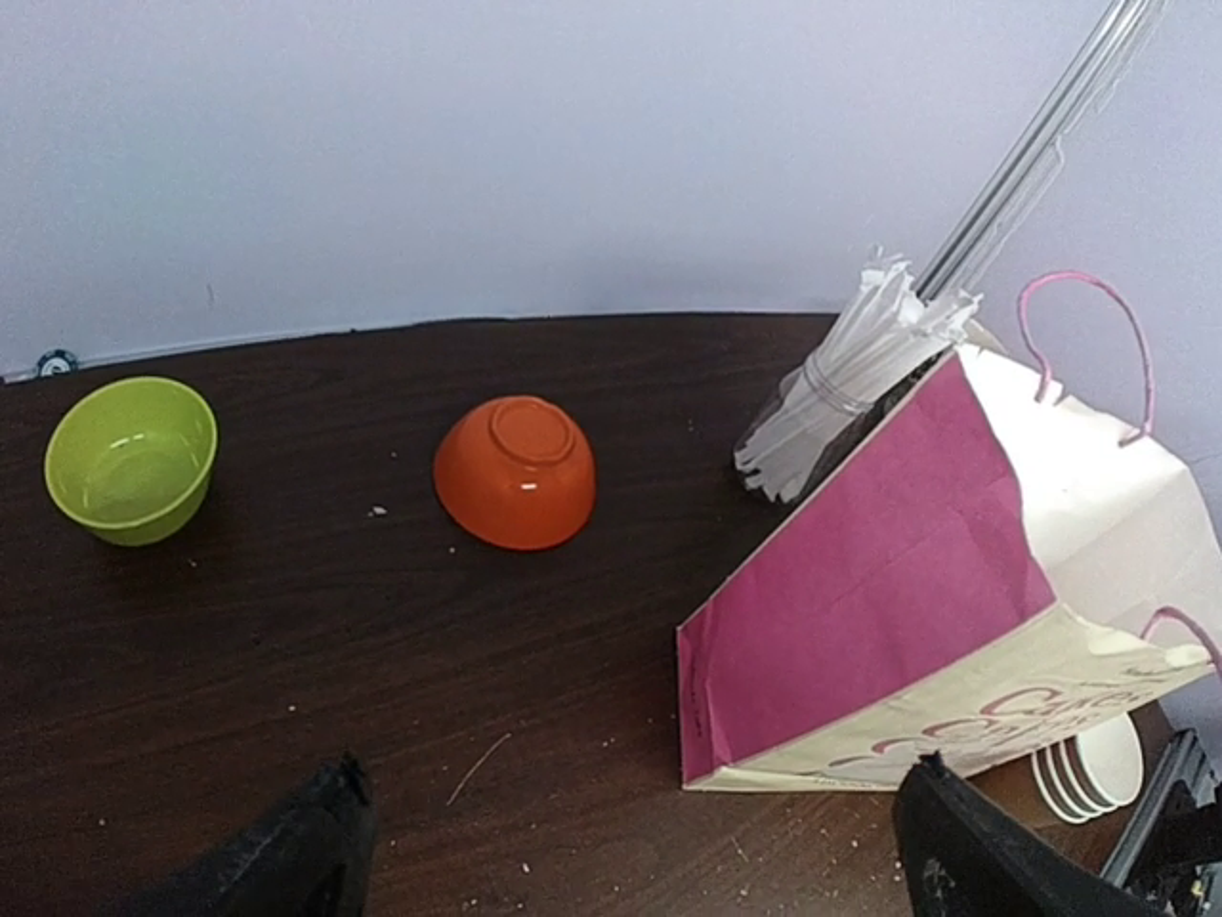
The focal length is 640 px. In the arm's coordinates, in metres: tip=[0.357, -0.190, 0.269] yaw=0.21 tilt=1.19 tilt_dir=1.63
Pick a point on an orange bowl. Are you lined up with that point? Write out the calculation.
Orange bowl: at (516, 463)
Spot straight below the gripper: (463, 892)
Gap right in the image ≈ -0.008 m (as if seen from straight overhead; perspective puts the point's pixel right of the landing spot)
Gap up in the image ≈ 0.247 m
Image right, in the arm's axes = (cos(yaw), sin(yaw)) = (cos(0.21), sin(0.21)) = (0.978, 0.208)
Image up, in the arm's axes = (-sin(yaw), cos(yaw)) = (-0.208, 0.978)
Move = gap right * image right + gap up * image up = -0.008 * (0.978, 0.208) + 0.247 * (-0.208, 0.978) = (-0.059, 0.240) m
Target = tip + move = (0.357, -0.190) + (-0.059, 0.240) = (0.298, 0.050) m
Length of the move = sqrt((-0.059)^2 + 0.240^2) = 0.247 m
Lined up (within 0.02 m)? 0.247 >= 0.02, so no
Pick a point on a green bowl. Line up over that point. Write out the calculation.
Green bowl: at (134, 447)
Spot straight below the gripper: (463, 892)
Gap right in the image ≈ -0.263 m
Gap up in the image ≈ 0.209 m
Image right, in the arm's axes = (cos(yaw), sin(yaw)) = (cos(0.21), sin(0.21)) = (0.978, 0.208)
Image up, in the arm's axes = (-sin(yaw), cos(yaw)) = (-0.208, 0.978)
Move = gap right * image right + gap up * image up = -0.263 * (0.978, 0.208) + 0.209 * (-0.208, 0.978) = (-0.301, 0.150) m
Target = tip + move = (0.357, -0.190) + (-0.301, 0.150) = (0.056, -0.040) m
Length of the move = sqrt((-0.301)^2 + 0.150^2) = 0.336 m
Already lined up (within 0.02 m)? 0.336 >= 0.02, so no
